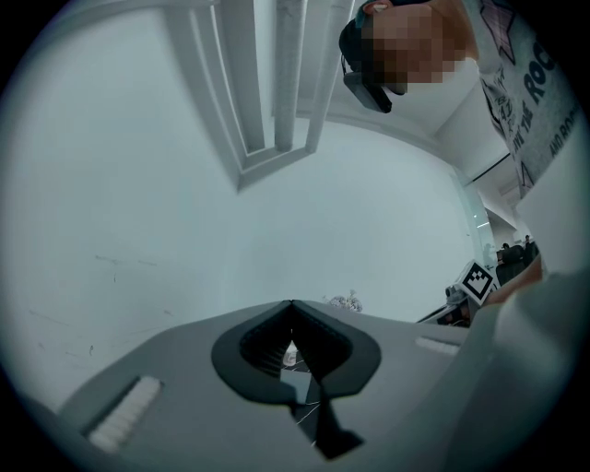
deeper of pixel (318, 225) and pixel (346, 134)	Pixel (346, 134)
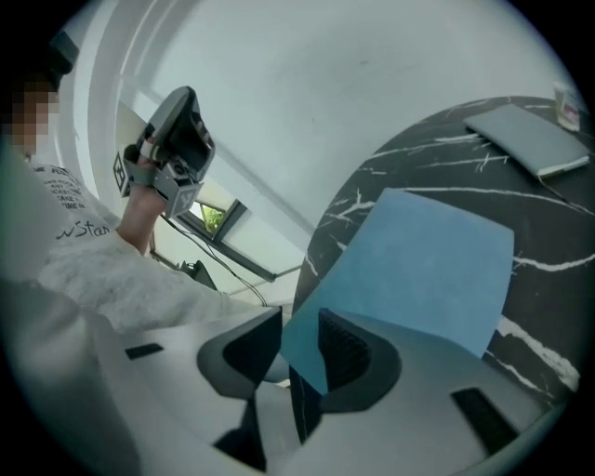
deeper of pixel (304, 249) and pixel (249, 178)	Pixel (304, 249)
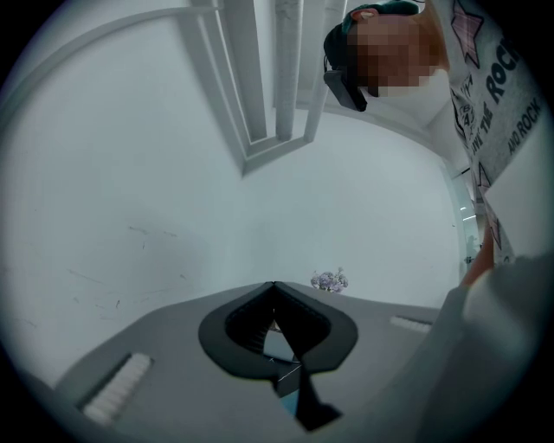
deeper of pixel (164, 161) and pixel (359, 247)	Pixel (359, 247)
